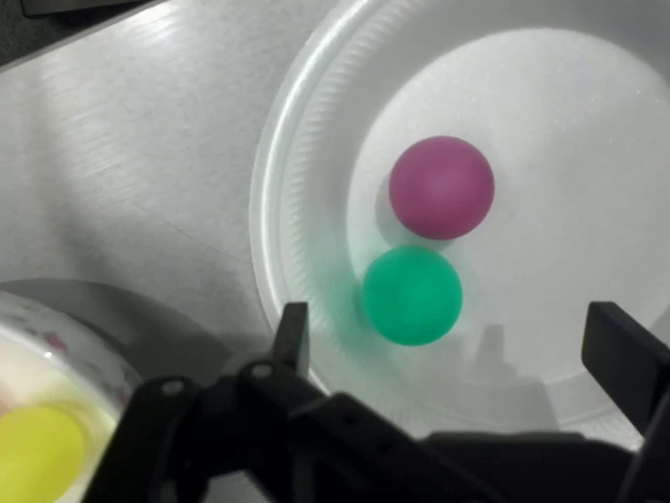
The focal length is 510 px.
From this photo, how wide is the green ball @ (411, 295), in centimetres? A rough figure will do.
4 centimetres
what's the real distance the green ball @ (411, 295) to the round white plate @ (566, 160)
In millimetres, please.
91 millimetres
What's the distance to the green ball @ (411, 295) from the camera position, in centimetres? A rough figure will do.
20 centimetres
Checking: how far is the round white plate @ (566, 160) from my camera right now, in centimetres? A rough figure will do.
22 centimetres
